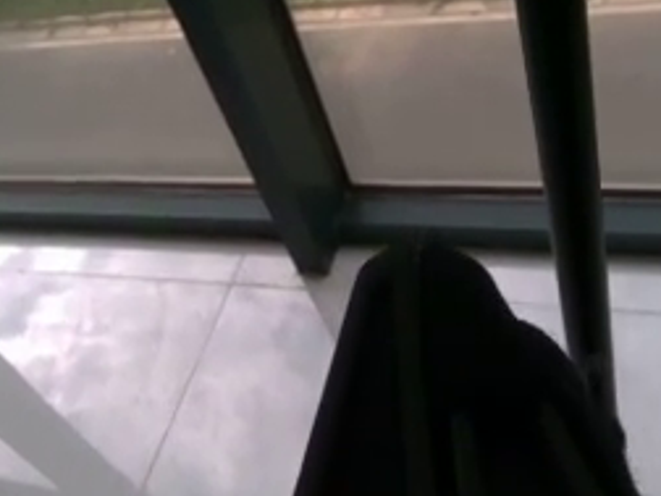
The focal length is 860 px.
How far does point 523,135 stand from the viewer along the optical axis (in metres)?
1.318

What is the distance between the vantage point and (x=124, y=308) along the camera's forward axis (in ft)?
5.042

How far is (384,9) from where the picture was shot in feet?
4.031

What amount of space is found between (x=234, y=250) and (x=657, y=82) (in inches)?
30.05

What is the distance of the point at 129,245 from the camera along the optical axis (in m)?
1.633

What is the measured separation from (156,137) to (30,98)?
241 mm

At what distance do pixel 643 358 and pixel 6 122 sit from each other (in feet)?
3.971

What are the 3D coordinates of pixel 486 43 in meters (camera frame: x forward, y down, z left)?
(1.219, -0.289, -0.218)

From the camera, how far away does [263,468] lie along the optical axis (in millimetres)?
1268

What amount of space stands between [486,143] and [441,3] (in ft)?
0.839

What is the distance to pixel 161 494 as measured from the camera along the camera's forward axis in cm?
128.3

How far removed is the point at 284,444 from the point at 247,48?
582 millimetres

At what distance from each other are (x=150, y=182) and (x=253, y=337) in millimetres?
412

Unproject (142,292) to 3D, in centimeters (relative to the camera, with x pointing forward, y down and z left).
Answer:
(155.3, 8.2, 34.4)

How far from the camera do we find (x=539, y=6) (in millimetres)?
214

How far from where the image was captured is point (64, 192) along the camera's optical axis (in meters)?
1.701

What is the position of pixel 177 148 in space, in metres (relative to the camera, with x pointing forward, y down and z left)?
(1.553, -0.179, 0.280)

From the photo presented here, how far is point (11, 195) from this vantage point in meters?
1.747
